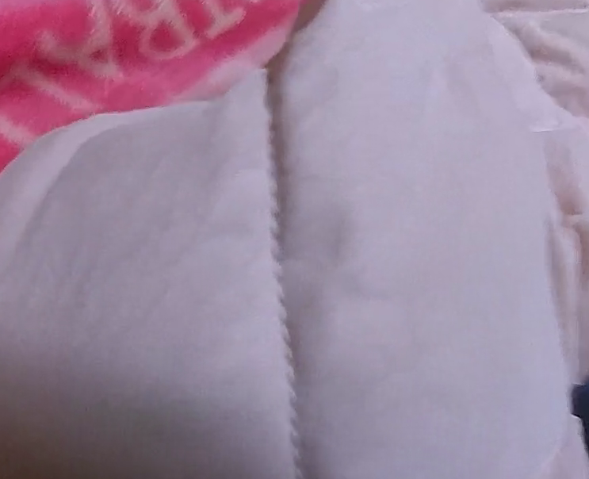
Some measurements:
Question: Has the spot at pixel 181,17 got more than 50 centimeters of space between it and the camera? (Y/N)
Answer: N.

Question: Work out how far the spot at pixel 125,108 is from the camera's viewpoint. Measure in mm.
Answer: 181

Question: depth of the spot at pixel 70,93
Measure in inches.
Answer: 6.8

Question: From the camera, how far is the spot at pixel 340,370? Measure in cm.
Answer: 6.2

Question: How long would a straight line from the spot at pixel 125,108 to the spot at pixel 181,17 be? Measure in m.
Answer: 0.057

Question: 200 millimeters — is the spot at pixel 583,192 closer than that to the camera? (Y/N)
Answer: Y.

